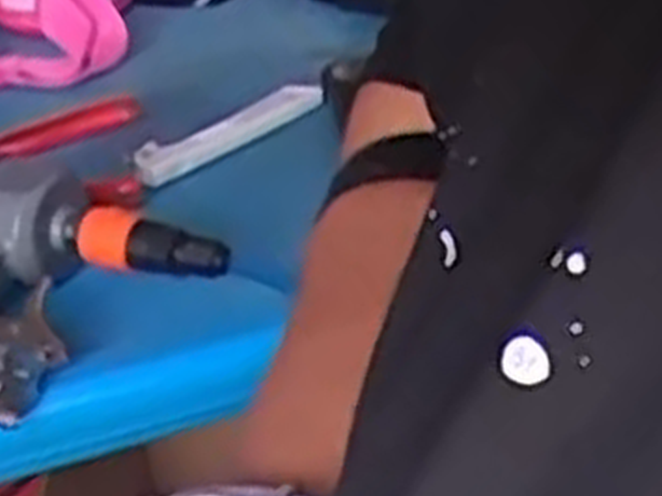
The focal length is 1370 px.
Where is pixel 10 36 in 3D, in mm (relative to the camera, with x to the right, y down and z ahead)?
(-199, -131, 848)

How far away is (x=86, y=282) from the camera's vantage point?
614 mm

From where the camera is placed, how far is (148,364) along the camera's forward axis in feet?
1.81

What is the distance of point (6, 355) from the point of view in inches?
20.05

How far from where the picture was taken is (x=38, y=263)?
22.88 inches

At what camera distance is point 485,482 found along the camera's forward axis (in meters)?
0.16

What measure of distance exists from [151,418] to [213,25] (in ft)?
1.24

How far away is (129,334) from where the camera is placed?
0.56 meters

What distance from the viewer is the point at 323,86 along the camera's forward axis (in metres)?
0.75

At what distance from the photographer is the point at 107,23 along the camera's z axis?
81.5 cm

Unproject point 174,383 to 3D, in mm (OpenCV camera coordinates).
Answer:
(-64, 55, 554)

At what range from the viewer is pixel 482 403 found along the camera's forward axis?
0.17 metres

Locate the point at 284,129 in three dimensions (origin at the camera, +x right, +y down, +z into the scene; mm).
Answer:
(-25, -62, 727)
